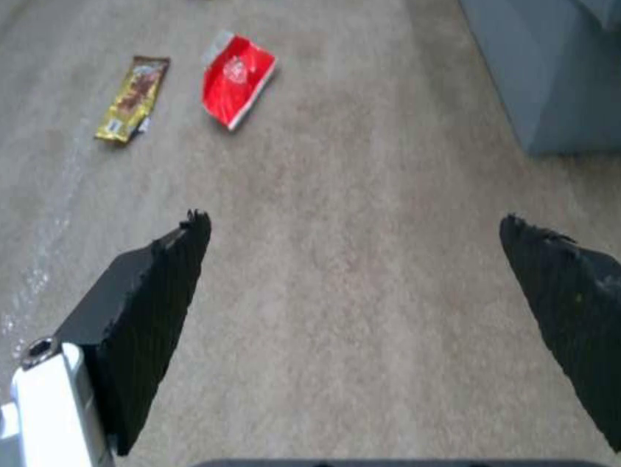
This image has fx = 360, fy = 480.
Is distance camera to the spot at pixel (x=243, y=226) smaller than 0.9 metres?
yes
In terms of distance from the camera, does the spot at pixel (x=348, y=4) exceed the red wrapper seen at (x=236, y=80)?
yes
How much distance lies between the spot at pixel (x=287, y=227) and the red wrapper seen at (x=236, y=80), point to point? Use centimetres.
24.8 centimetres or so.
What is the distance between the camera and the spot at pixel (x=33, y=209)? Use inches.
22.5 inches.
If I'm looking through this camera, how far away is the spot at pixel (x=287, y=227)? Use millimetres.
That's 494 millimetres.
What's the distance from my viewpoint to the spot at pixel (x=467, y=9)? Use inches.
Its depth is about 26.7 inches.
